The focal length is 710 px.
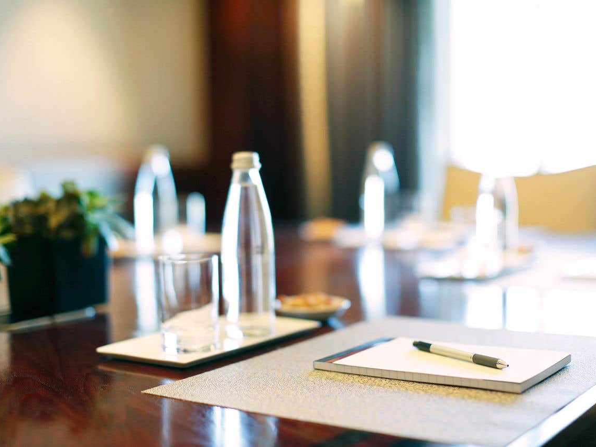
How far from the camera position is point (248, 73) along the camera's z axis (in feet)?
16.2

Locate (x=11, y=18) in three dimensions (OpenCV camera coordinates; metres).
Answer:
(-1.56, -1.12, 3.83)

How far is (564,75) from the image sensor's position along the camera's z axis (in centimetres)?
384

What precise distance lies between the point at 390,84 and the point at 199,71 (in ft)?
5.06

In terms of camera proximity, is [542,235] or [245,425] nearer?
[245,425]

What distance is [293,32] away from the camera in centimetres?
473

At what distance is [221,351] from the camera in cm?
85

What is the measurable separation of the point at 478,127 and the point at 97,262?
11.2 ft

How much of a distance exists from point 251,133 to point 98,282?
3.86 meters

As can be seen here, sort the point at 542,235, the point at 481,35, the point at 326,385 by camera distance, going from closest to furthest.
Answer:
1. the point at 326,385
2. the point at 542,235
3. the point at 481,35

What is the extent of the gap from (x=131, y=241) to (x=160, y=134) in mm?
2873

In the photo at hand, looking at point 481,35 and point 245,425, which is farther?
point 481,35

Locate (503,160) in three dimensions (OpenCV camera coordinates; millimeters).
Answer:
(1216, -375, 4190)

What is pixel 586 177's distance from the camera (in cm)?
267

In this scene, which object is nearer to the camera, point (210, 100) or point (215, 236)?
point (215, 236)

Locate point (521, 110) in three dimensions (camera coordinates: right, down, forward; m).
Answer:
(1.28, -0.65, 4.05)

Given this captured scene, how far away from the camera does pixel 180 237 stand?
2062 mm

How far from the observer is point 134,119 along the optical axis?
4.65 metres

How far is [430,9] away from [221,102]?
1.65 m

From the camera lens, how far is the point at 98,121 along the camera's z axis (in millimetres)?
4376

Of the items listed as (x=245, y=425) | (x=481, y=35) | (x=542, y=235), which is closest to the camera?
(x=245, y=425)

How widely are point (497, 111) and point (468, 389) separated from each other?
370 cm

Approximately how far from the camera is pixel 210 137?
5.14 m
